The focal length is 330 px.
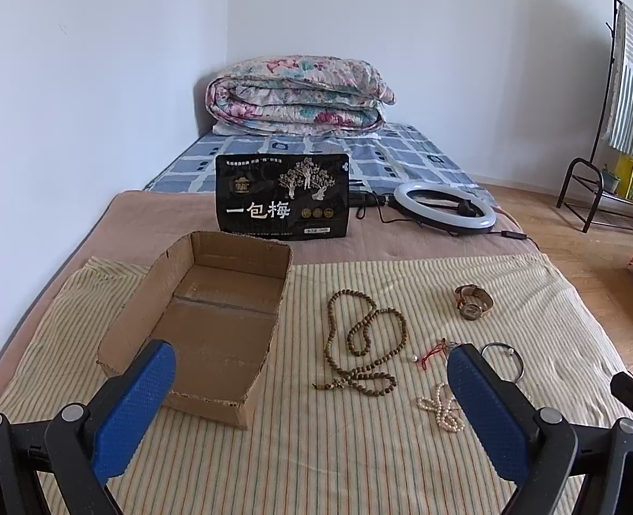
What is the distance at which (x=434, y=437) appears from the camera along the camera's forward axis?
29.4 cm

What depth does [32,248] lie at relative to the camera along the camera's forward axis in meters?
0.39

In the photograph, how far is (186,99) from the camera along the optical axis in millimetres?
1030

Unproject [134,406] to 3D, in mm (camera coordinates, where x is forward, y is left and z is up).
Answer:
(77, 52, -43)

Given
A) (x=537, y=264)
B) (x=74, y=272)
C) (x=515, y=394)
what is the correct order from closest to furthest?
(x=515, y=394)
(x=74, y=272)
(x=537, y=264)

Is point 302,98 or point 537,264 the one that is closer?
point 537,264

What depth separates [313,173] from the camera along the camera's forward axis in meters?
0.56

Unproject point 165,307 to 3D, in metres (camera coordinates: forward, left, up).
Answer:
(0.414, 0.207, -0.070)

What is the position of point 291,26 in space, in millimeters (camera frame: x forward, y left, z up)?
(1375, 123, 1180)

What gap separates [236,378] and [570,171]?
86.09 inches

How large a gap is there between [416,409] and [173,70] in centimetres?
111.4

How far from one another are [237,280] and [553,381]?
1.586 feet

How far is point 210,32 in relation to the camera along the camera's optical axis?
3.710 ft

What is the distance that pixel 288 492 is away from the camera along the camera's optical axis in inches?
9.61

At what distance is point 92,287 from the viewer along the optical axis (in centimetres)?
42.9

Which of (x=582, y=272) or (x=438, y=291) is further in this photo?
(x=582, y=272)

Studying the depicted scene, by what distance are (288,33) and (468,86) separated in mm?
1043

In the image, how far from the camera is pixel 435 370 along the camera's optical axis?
368 millimetres

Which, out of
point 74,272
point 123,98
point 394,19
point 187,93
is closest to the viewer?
point 74,272

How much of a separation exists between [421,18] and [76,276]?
6.087 feet

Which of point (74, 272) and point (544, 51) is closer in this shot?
point (74, 272)

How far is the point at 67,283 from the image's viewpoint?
0.43m

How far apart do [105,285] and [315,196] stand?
388mm
